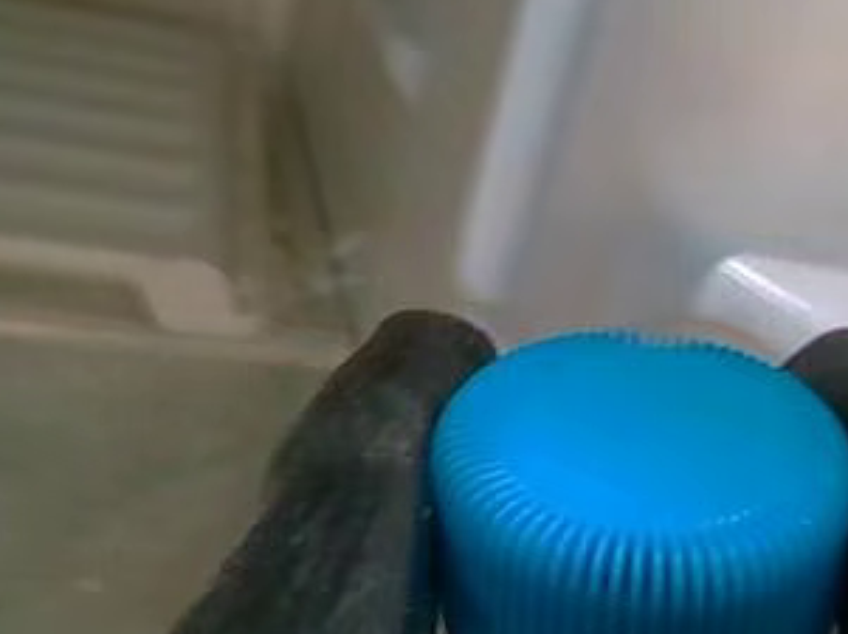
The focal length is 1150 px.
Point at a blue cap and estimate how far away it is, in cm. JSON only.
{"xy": [643, 494], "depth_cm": 7.3}
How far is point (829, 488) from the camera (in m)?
0.07
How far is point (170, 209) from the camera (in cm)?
36.0
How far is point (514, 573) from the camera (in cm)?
7.2
